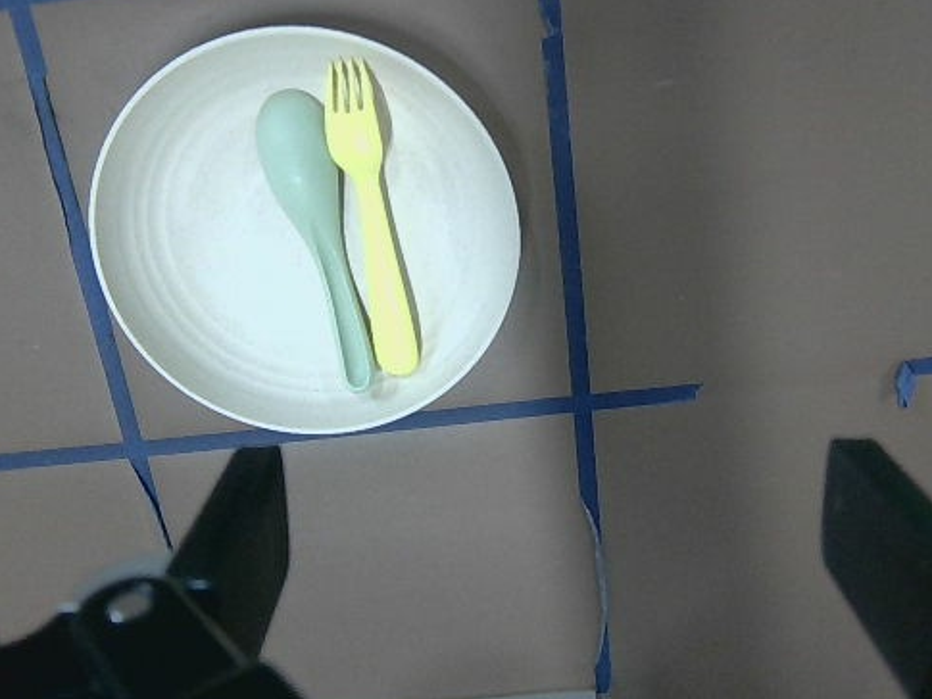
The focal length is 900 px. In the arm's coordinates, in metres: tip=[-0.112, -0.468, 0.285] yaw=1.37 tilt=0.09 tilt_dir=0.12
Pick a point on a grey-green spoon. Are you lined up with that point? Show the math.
Grey-green spoon: at (304, 177)
Where the gripper would land: (507, 159)
Error right in the image ≈ -0.094 m
Error up in the image ≈ -0.003 m
Image right, in the arm's axes = (cos(yaw), sin(yaw)) = (cos(1.37), sin(1.37)) = (0.199, 0.980)
Image up, in the arm's axes = (-sin(yaw), cos(yaw)) = (-0.980, 0.199)
Move = error right * image right + error up * image up = -0.094 * (0.199, 0.980) + (-0.003) * (-0.980, 0.199) = (-0.016, -0.093) m
New position = tip + move = (-0.112, -0.468) + (-0.016, -0.093) = (-0.128, -0.561) m
Distance to move = sqrt((-0.016)^2 + (-0.093)^2) = 0.094 m
Lined up (within 0.02 m)? 0.094 >= 0.02, so no
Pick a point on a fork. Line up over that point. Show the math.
Fork: at (350, 118)
Where the gripper would land: (507, 159)
Error right in the image ≈ -0.070 m
Error up in the image ≈ 0.024 m
Image right, in the arm's axes = (cos(yaw), sin(yaw)) = (cos(1.37), sin(1.37)) = (0.199, 0.980)
Image up, in the arm's axes = (-sin(yaw), cos(yaw)) = (-0.980, 0.199)
Move = error right * image right + error up * image up = -0.070 * (0.199, 0.980) + 0.024 * (-0.980, 0.199) = (-0.037, -0.064) m
New position = tip + move = (-0.112, -0.468) + (-0.037, -0.064) = (-0.149, -0.532) m
Distance to move = sqrt((-0.037)^2 + (-0.064)^2) = 0.074 m
Already lined up (within 0.02 m)? 0.074 >= 0.02, so no
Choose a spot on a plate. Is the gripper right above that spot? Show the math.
Plate: at (206, 271)
Where the gripper would land: (507, 159)
Error right in the image ≈ -0.150 m
Error up in the image ≈ -0.053 m
Image right, in the arm's axes = (cos(yaw), sin(yaw)) = (cos(1.37), sin(1.37)) = (0.199, 0.980)
Image up, in the arm's axes = (-sin(yaw), cos(yaw)) = (-0.980, 0.199)
Move = error right * image right + error up * image up = -0.150 * (0.199, 0.980) + (-0.053) * (-0.980, 0.199) = (0.022, -0.158) m
New position = tip + move = (-0.112, -0.468) + (0.022, -0.158) = (-0.090, -0.626) m
Distance to move = sqrt(0.022^2 + (-0.158)^2) = 0.160 m
Lined up (within 0.02 m)? 0.160 >= 0.02, so no
